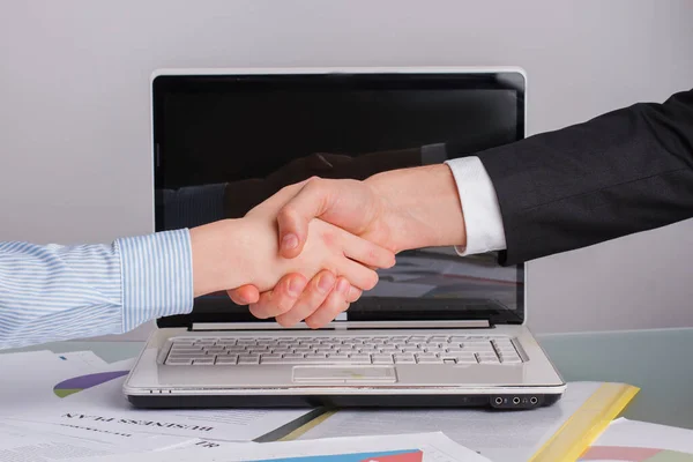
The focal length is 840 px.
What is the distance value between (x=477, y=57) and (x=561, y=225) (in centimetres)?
53

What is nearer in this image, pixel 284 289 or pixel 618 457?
pixel 618 457

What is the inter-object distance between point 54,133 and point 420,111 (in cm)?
73

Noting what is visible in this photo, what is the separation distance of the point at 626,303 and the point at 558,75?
1.52 feet

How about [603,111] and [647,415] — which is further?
[603,111]

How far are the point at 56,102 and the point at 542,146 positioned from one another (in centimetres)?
90

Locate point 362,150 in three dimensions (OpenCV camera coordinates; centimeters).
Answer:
(2, -12, 121)

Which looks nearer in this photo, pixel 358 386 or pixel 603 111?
pixel 358 386

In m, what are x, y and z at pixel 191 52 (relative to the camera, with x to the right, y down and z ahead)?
(-0.28, -0.32, 1.52)

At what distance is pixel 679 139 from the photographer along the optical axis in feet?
3.63

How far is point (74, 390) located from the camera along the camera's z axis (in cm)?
103

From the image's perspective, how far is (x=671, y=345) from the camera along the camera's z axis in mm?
1351

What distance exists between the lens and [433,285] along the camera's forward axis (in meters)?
1.22

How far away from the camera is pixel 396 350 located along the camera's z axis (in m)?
1.07

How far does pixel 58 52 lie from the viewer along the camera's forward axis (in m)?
1.51

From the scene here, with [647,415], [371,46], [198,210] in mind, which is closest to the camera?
[647,415]

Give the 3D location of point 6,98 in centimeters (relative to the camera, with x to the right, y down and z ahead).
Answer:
(-62, -24, 153)

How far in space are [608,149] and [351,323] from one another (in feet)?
1.42

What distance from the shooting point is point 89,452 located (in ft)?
2.64

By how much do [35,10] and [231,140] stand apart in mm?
577

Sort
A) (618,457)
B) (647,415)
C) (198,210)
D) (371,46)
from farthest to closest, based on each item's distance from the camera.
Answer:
1. (371,46)
2. (198,210)
3. (647,415)
4. (618,457)

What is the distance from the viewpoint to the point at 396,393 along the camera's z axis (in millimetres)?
932

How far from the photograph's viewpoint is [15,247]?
0.99 metres
